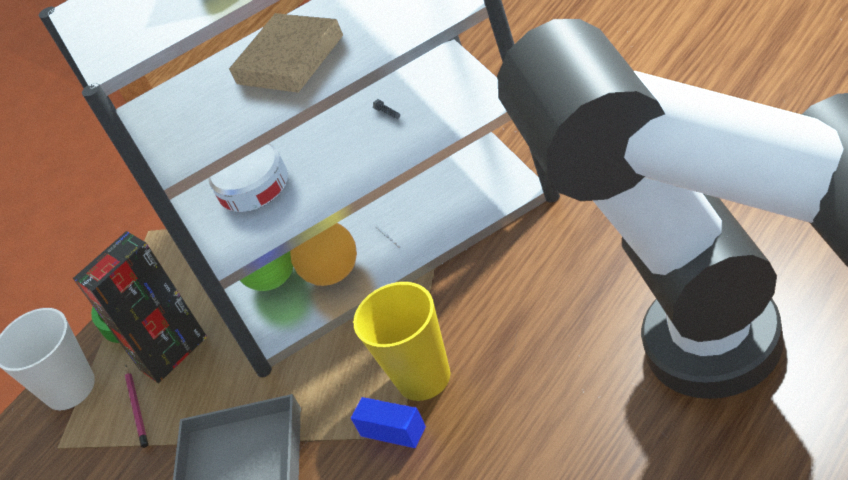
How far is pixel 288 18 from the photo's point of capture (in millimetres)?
1332

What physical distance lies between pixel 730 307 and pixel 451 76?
46.6 cm

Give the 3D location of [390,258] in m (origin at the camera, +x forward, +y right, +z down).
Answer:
(1.468, -0.040, 0.022)

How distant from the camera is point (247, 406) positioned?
135.8 cm

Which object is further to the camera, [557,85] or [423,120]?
[423,120]

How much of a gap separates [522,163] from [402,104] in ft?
0.579

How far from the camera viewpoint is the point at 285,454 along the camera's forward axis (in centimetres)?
132.5

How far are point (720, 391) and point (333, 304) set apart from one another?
0.464 m

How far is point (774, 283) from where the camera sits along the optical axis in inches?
45.00

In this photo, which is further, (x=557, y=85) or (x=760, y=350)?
(x=760, y=350)

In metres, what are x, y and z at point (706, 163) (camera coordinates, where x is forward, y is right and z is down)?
(0.973, 0.221, -0.060)

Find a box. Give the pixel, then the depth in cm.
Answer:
[286,52], 128.9 cm

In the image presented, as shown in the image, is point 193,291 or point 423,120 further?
point 193,291

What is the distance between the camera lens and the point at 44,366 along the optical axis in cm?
140.4

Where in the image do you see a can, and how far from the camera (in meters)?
[251, 180], 1.364 meters

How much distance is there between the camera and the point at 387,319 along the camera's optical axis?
4.335 feet

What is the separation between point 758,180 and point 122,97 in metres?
2.862

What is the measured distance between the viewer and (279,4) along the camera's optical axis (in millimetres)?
3574

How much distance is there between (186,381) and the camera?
1.446 metres
